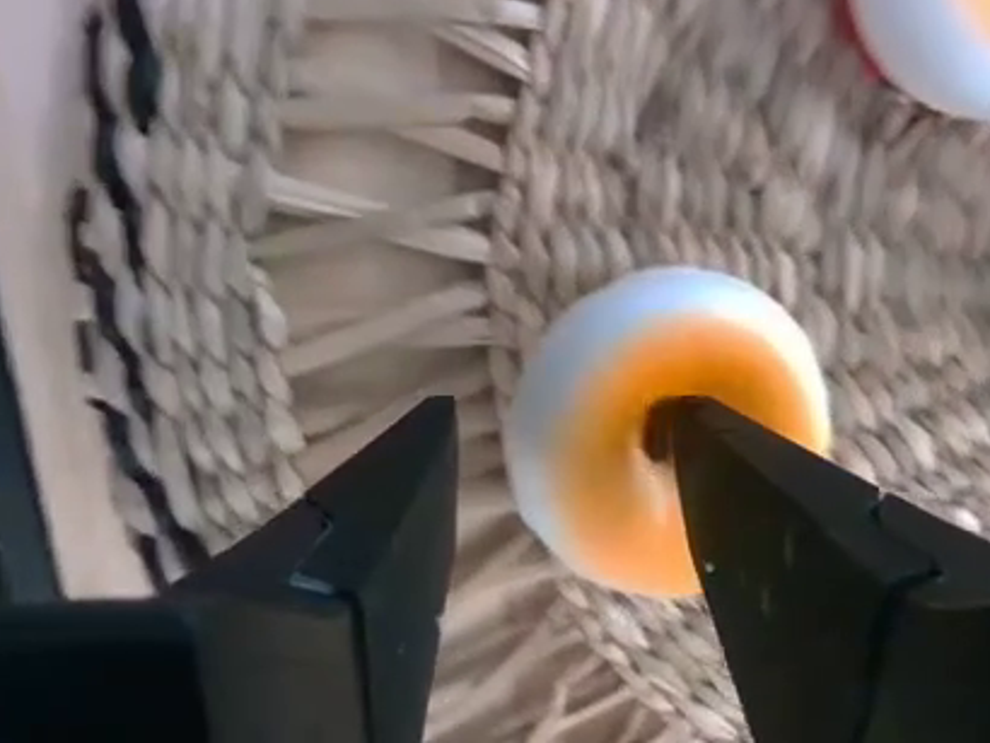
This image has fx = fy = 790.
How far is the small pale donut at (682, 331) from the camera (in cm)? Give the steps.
Real size ≈ 4.8 cm
Edge pixels: (547, 544), (768, 298)
Size in pixels = sqrt((768 - 547)^2 + (544 - 298)^2) = 331 px
Distance from the camera = focal length * real size / size in pixels = 790 * 4.8 / 331 = 11.5 cm
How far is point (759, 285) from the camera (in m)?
0.128
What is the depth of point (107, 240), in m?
0.111
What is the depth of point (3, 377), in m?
0.113
